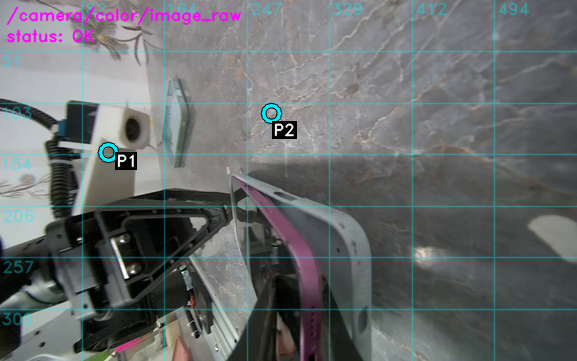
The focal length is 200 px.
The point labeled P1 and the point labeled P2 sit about 138 mm from each other.
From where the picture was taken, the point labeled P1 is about 166 mm away.
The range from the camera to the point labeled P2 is 150 mm.
